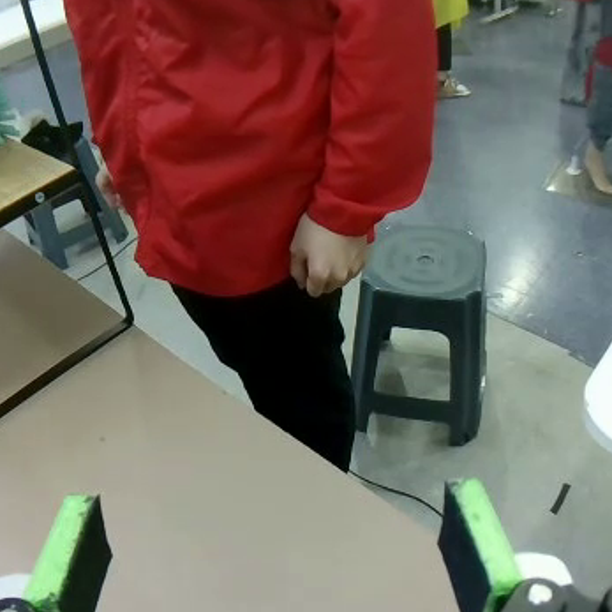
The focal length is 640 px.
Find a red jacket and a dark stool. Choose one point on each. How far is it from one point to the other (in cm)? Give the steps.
Red jacket: pixel (253, 23), depth ≈ 54.7 cm
Dark stool: pixel (425, 277), depth ≈ 127.9 cm
Gap across the image ≈ 41.0 cm
Depth gap = 127.9 - 54.7 = 73.2 cm
Total distance = sqrt(gap across the image^2 + depth gap^2) = sqrt(41.0^2 + 73.2^2) = 83.9 cm
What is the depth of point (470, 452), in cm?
136.8
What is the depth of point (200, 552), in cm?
39.1
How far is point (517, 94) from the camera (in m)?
2.93
